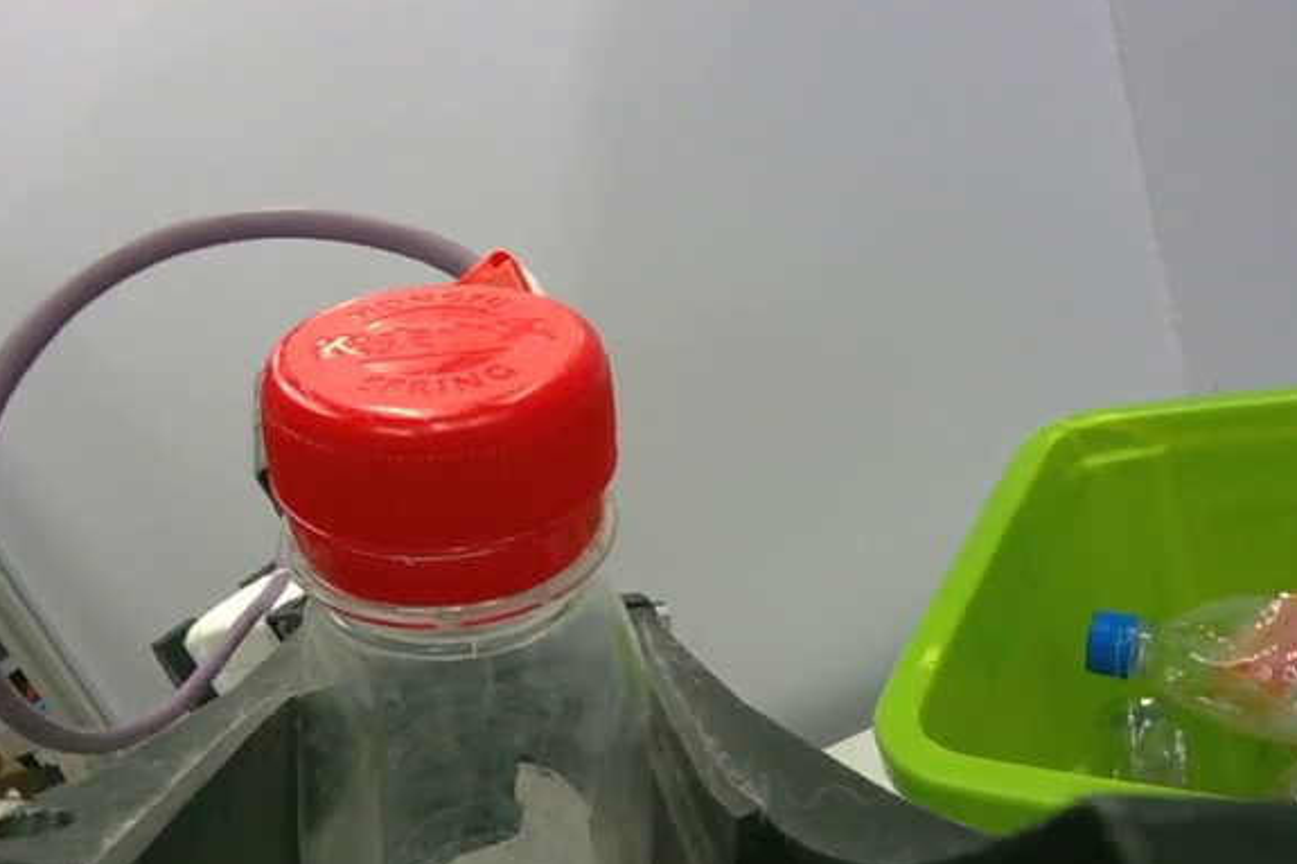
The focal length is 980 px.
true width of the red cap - 3.4cm
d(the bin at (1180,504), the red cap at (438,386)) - 56.3cm
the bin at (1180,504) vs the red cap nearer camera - the red cap
